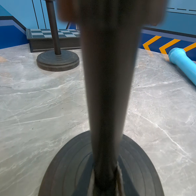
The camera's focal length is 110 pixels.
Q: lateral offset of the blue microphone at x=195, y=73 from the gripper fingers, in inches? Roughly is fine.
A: Right: 9 inches.
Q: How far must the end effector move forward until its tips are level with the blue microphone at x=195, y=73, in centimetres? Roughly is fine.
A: 22 centimetres.
